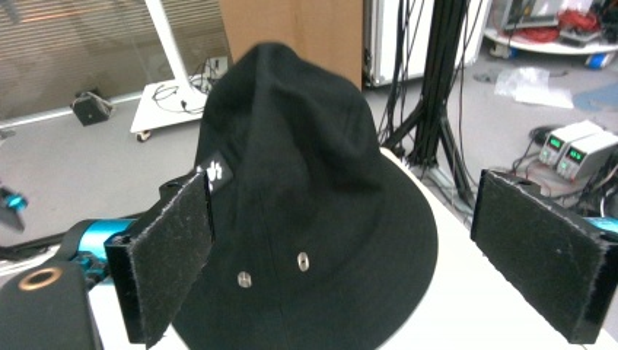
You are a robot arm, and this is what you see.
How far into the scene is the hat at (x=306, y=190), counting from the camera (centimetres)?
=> approx. 21.8 cm
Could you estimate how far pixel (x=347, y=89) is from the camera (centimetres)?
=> approx. 25.4 cm
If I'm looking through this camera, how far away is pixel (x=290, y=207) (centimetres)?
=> approx. 20.7 cm
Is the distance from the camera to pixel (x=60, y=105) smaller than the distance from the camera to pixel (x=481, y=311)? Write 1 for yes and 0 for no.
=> 0
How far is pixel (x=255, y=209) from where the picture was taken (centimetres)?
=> approx. 19.5 cm
